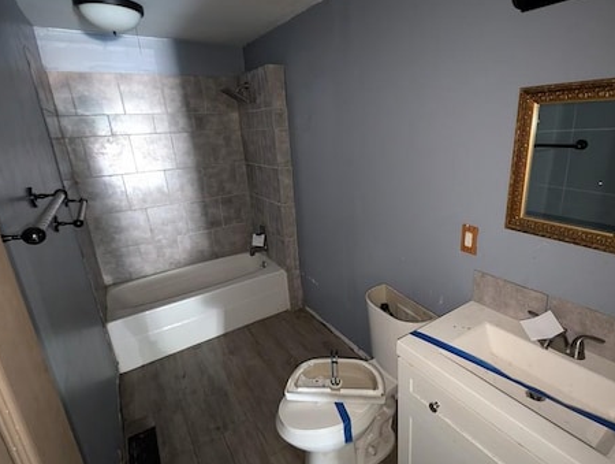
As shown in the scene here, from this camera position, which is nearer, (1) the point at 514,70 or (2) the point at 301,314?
(1) the point at 514,70

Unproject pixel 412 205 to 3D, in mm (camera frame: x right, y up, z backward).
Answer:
(533, 129, -1552)

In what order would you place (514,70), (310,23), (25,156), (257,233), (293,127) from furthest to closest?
(257,233) > (293,127) > (310,23) > (25,156) > (514,70)

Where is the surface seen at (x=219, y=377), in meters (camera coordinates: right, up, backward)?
(-0.55, -0.95, -2.23)

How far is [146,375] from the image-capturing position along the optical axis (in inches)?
91.9

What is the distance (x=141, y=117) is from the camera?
107 inches

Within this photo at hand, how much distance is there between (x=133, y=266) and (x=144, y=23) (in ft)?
6.05

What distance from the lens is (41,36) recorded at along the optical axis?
2.37 metres

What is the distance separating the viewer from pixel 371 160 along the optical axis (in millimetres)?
1746

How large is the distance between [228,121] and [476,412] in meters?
2.84

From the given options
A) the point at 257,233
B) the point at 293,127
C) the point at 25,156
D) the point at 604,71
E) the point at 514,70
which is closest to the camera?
the point at 604,71

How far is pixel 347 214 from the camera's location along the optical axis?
6.73 feet

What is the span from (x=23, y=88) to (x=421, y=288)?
6.68 feet

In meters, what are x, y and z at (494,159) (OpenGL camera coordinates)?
(0.72, 0.28, -1.15)

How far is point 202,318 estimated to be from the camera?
2.57 meters

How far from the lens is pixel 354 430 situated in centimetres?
133

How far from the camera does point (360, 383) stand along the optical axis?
1534 millimetres

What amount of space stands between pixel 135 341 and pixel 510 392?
2.31m

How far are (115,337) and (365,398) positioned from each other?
1793mm

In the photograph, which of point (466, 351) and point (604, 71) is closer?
point (604, 71)

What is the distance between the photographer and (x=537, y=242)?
1.08 metres

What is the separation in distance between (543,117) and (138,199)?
285 cm

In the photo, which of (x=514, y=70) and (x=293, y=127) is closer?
(x=514, y=70)
